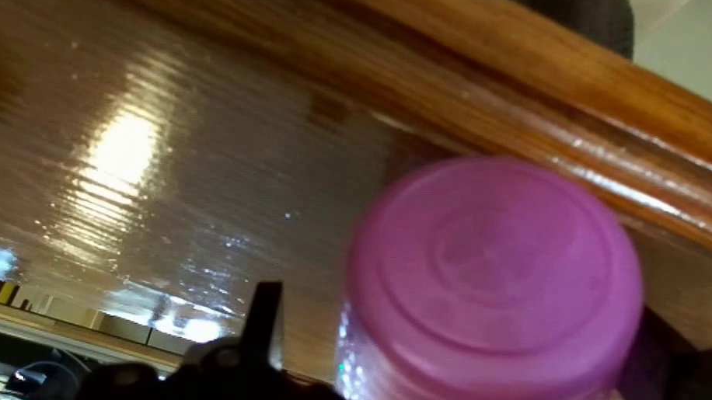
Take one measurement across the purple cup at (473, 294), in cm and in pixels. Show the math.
Real size ≈ 6.2 cm
Endpoints: (346, 297), (641, 291)
Size in pixels = √((641 − 346)² + (297 − 291)²) = 295 px
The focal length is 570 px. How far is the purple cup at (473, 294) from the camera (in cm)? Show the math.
Distance from the camera = focal length × real size / size in pixels = 570 × 6.2 / 295 = 12.0 cm
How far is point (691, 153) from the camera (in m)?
0.138
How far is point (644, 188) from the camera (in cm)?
14.1
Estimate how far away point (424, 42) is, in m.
0.125
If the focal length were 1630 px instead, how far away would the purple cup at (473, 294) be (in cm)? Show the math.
Distance from the camera = focal length × real size / size in pixels = 1630 × 6.2 / 295 = 34.3 cm
